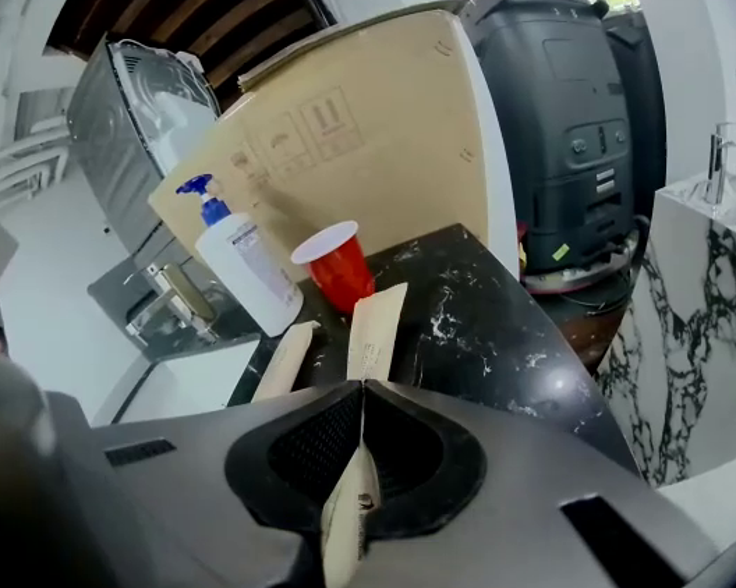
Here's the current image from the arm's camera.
What's the depth to the point at (x=488, y=169)? (Unit: millimetres)
376mm
Quick one: depth of the black marbled sink counter at (x=484, y=323)? (Unit: millimetres)
148mm
From the camera's point of view, is the point at (x=397, y=159) more than 480mm away?
no
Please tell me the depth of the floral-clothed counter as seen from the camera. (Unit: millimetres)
not visible
